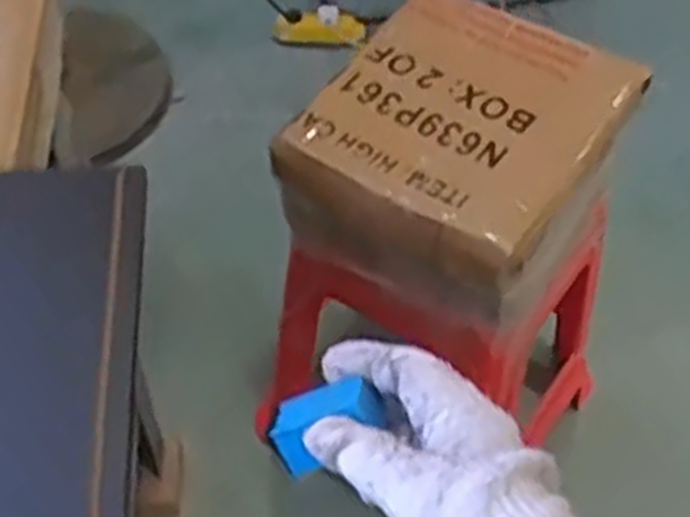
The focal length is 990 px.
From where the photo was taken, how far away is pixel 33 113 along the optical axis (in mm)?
710

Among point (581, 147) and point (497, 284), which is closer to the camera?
point (497, 284)

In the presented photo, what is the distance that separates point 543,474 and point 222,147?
1.322m

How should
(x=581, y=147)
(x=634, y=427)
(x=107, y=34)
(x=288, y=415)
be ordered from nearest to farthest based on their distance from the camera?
1. (x=288, y=415)
2. (x=581, y=147)
3. (x=634, y=427)
4. (x=107, y=34)

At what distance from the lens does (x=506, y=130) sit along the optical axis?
3.299 feet

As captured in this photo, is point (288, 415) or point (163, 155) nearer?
point (288, 415)

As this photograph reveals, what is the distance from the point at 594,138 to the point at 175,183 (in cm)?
81.2

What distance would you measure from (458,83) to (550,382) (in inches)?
27.29

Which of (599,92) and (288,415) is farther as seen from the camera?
(599,92)

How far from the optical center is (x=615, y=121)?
105.4 cm

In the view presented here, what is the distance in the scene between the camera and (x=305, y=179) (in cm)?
98.3

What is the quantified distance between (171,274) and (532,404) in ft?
2.053

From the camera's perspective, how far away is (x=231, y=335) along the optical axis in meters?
1.624

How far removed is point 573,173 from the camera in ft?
3.334

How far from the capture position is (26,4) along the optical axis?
2.484 ft

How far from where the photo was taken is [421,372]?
1.420 ft

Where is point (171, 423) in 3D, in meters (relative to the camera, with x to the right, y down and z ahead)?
(-0.277, 0.264, 1.581)

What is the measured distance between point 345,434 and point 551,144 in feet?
2.181

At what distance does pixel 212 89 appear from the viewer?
197.4cm

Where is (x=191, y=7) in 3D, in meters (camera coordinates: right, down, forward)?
(-0.386, -0.631, 2.535)

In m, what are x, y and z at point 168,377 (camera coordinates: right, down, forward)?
(-0.285, 0.192, 1.602)

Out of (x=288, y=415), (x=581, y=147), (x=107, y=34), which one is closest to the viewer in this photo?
(x=288, y=415)

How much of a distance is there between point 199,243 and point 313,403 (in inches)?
48.05
